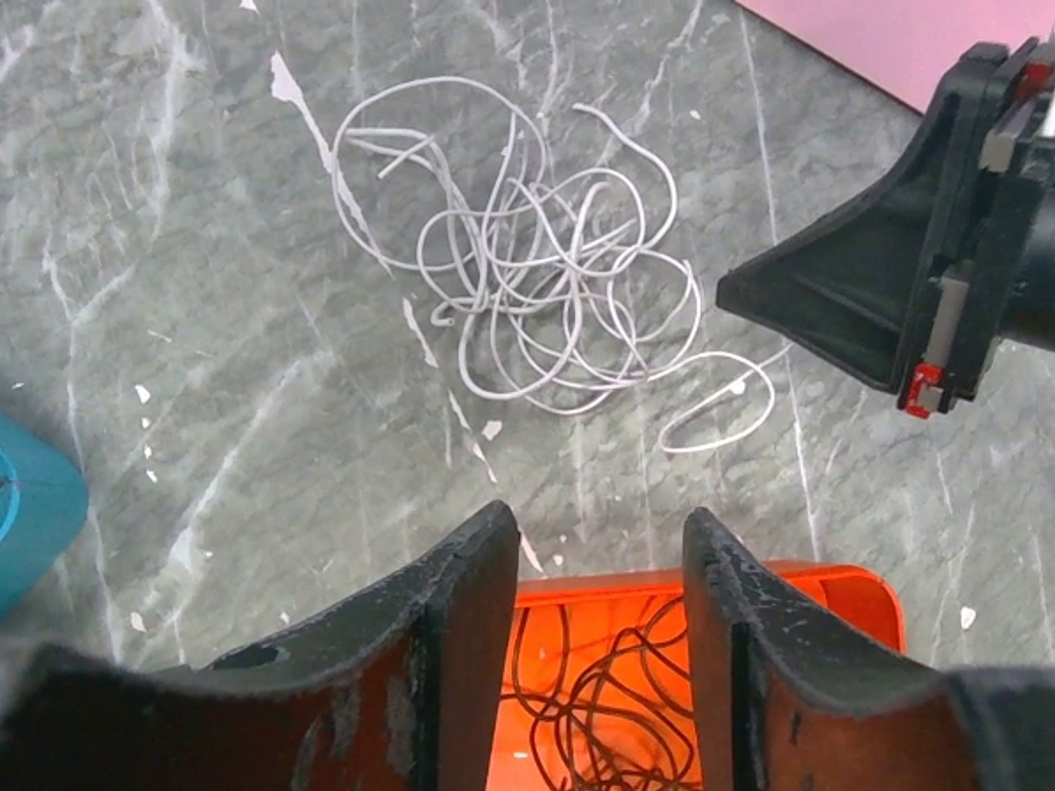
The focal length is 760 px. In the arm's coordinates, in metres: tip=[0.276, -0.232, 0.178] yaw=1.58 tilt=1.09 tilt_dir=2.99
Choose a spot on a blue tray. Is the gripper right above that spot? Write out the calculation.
Blue tray: at (16, 484)
Where the gripper would land: (490, 538)
Gap right in the picture ≈ -0.145 m
Gap up in the picture ≈ 0.011 m
Picture right, in the arm's axes = (cos(yaw), sin(yaw)) = (cos(1.58), sin(1.58)) = (-0.009, 1.000)
Picture up, in the arm's axes = (-sin(yaw), cos(yaw)) = (-1.000, -0.009)
Move = gap right × picture right + gap up × picture up = -0.145 × (-0.009, 1.000) + 0.011 × (-1.000, -0.009) = (-0.010, -0.145) m
Target = tip + move = (0.276, -0.232) + (-0.010, -0.145) = (0.266, -0.377) m
Length of the move = √((-0.010)² + (-0.145)²) = 0.145 m
Lined up (within 0.02 m)? 0.145 ≥ 0.02, so no
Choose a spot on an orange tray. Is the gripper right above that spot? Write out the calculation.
Orange tray: at (628, 592)
Where the gripper would land: (490, 538)
Gap right in the picture ≈ 0.042 m
Gap up in the picture ≈ -0.019 m
Picture right, in the arm's axes = (cos(yaw), sin(yaw)) = (cos(1.58), sin(1.58)) = (-0.009, 1.000)
Picture up, in the arm's axes = (-sin(yaw), cos(yaw)) = (-1.000, -0.009)
Move = gap right × picture right + gap up × picture up = 0.042 × (-0.009, 1.000) + (-0.019) × (-1.000, -0.009) = (0.019, 0.042) m
Target = tip + move = (0.276, -0.232) + (0.019, 0.042) = (0.295, -0.190) m
Length of the move = √(0.019² + 0.042²) = 0.046 m
Lined up (within 0.02 m)? 0.046 ≥ 0.02, so no
